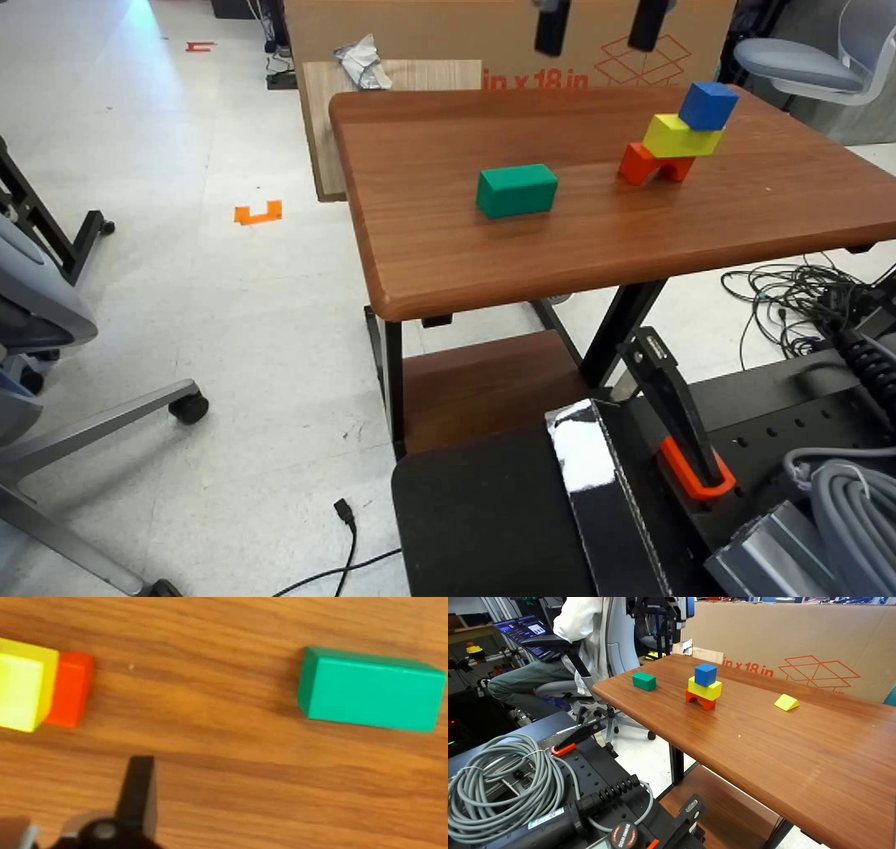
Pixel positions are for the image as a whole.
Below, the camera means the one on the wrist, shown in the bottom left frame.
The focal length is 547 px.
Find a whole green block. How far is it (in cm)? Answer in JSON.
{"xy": [368, 691], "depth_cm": 26.0}
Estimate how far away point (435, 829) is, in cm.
31.2
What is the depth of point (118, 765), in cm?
29.4
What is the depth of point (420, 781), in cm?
30.3
